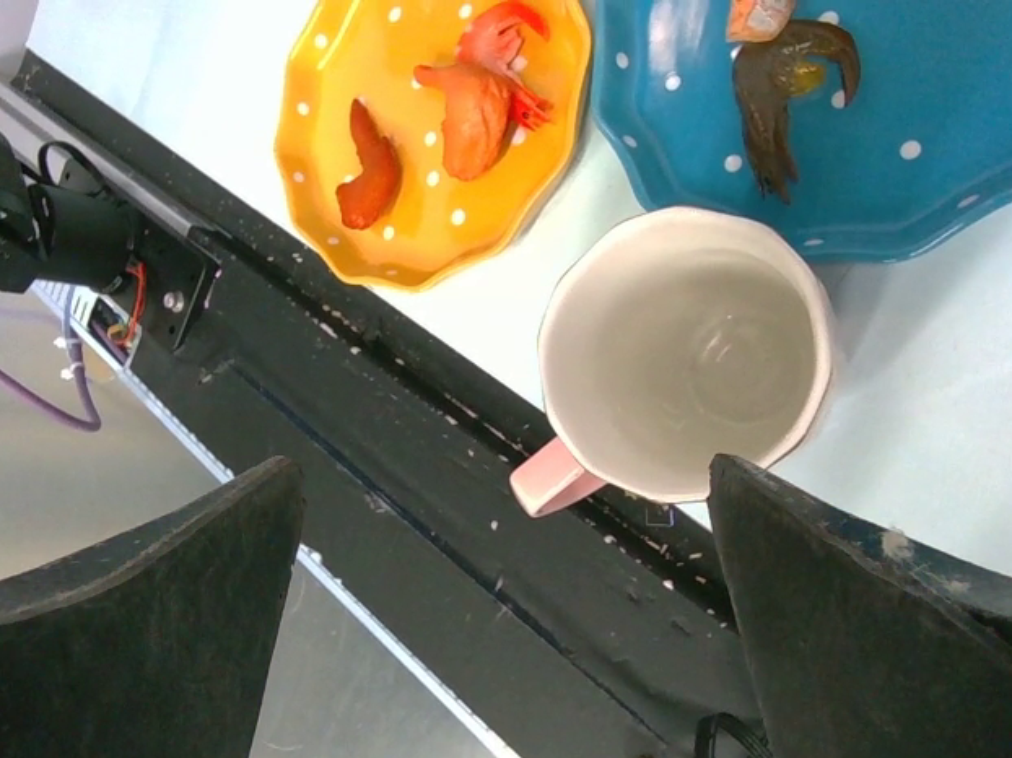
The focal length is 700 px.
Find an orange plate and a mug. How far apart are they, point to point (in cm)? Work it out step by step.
Orange plate: pixel (451, 223), depth ≈ 36.0 cm
Mug: pixel (685, 329), depth ≈ 27.4 cm
Offset across the image ≈ 11.6 cm
Depth offset = 36.0 - 27.4 = 8.6 cm
Total distance = √(offset across the image² + depth offset²) = √(11.6² + 8.6²) = 14.4 cm
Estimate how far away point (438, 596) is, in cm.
36.6
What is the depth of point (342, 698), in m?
0.399
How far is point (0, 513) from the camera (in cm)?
60.4
